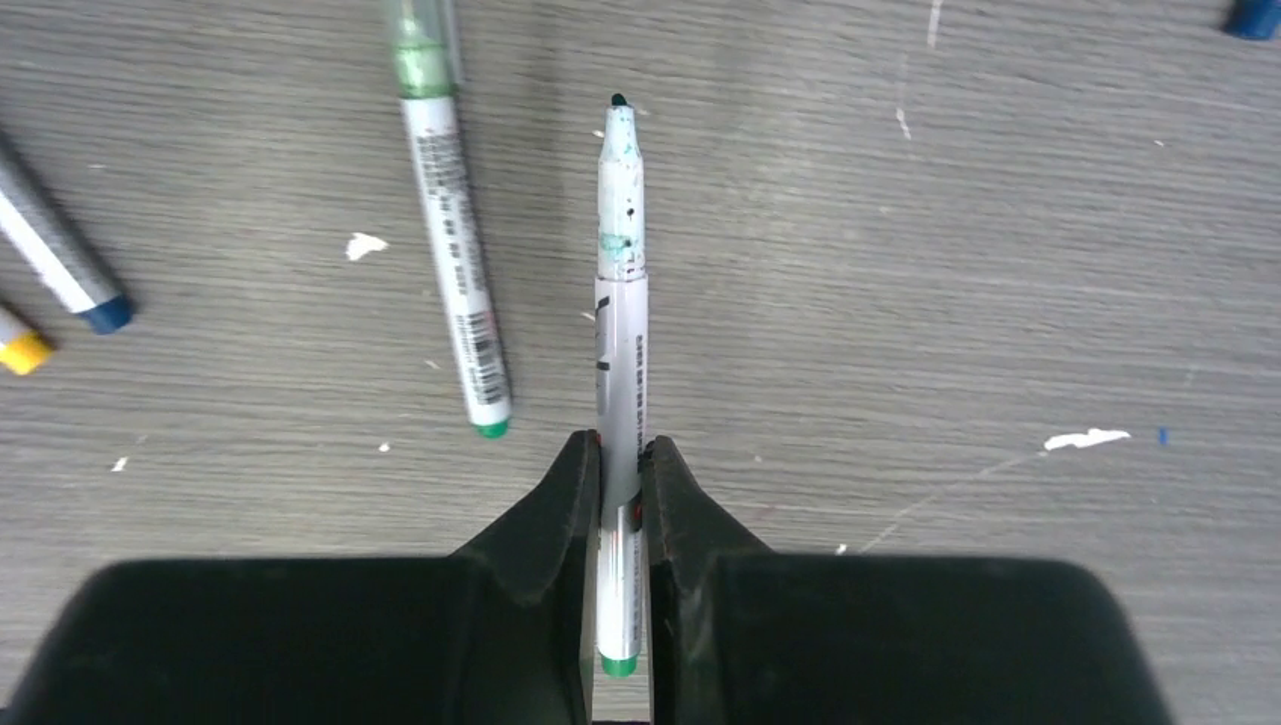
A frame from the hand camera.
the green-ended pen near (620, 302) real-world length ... 12.3 centimeters
